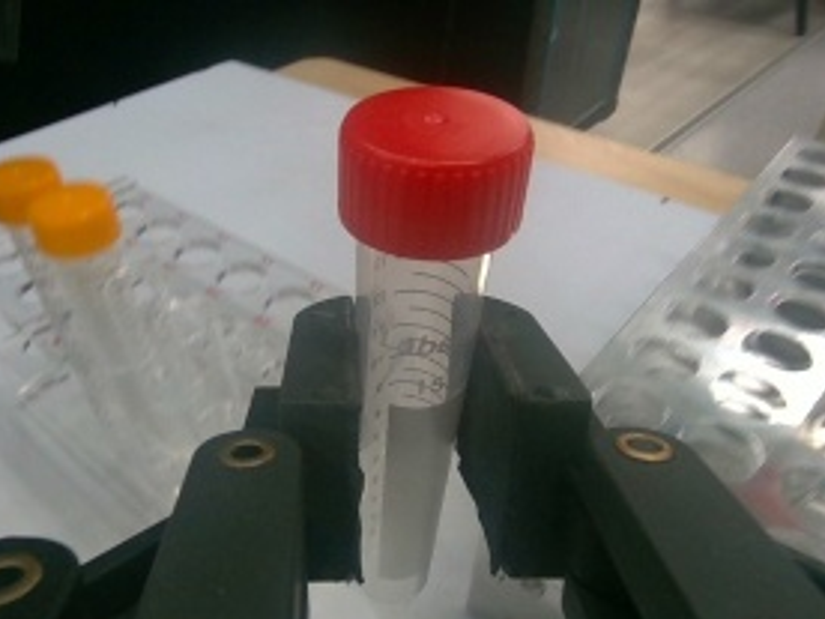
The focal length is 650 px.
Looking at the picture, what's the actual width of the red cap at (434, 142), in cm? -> My estimate is 1.8 cm.
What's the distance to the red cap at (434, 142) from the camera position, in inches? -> Somewhere near 2.5 in.
